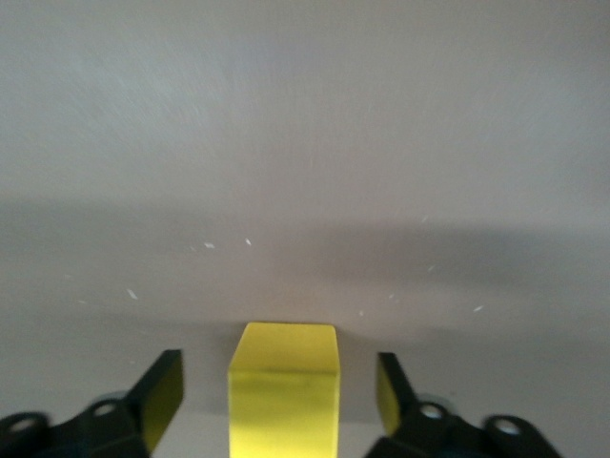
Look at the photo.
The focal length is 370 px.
What's the fingertip-to-target distance if the target is the yellow block at (284,385) in centimeters? Roughly is fine.
1 cm.
